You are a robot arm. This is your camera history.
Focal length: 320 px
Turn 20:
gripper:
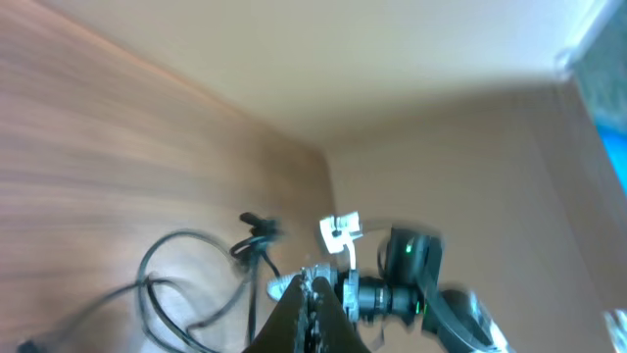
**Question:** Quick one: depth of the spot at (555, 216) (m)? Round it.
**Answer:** 0.87 m.

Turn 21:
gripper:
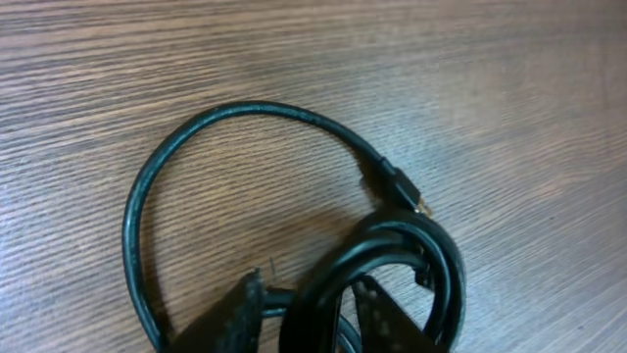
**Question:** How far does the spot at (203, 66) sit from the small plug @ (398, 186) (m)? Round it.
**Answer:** 0.10 m.

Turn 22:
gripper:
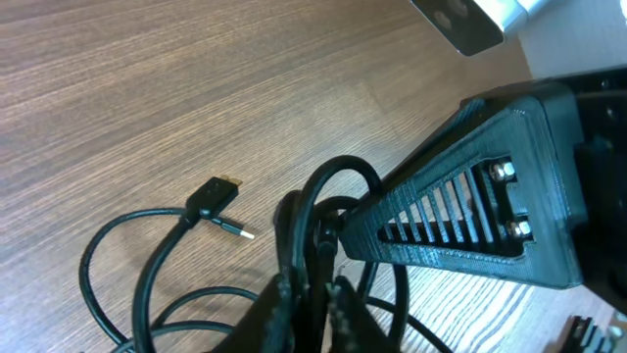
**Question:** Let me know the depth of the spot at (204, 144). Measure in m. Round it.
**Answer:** 0.31 m.

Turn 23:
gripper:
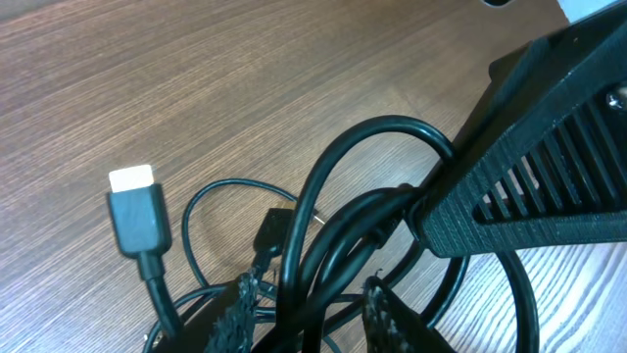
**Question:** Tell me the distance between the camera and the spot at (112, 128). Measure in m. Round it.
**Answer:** 0.31 m.

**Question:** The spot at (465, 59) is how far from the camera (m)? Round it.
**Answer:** 0.45 m.

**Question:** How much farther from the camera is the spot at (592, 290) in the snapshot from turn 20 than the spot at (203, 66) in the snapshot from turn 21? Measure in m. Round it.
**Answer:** 0.69 m.

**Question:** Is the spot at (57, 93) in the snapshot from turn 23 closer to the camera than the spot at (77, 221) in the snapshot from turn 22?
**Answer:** Nope.

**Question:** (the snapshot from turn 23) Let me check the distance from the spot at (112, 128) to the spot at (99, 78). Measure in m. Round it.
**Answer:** 0.06 m.

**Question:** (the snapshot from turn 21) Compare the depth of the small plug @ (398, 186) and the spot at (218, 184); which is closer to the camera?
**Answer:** The spot at (218, 184).

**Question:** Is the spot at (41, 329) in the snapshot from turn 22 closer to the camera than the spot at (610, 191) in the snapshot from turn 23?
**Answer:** Nope.

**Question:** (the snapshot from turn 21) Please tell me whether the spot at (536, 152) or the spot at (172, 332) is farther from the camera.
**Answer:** The spot at (536, 152).

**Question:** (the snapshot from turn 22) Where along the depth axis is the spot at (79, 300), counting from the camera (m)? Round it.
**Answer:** 0.24 m.

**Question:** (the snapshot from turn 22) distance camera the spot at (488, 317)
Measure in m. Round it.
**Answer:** 0.39 m.

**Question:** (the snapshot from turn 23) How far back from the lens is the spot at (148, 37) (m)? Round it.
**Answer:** 0.35 m.

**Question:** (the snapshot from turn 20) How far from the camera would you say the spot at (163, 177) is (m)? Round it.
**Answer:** 0.49 m.

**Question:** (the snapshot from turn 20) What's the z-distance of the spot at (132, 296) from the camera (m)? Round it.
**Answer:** 0.40 m.

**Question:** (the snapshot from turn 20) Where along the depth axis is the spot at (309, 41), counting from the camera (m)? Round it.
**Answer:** 0.56 m.

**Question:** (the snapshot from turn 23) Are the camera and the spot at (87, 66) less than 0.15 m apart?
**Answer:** Nope.

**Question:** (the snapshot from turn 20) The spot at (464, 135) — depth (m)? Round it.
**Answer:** 1.00 m.

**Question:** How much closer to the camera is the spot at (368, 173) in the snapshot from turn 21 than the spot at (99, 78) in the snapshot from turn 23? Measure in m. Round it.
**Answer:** 0.16 m.

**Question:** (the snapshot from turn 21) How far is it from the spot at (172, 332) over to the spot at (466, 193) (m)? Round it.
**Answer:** 0.17 m.

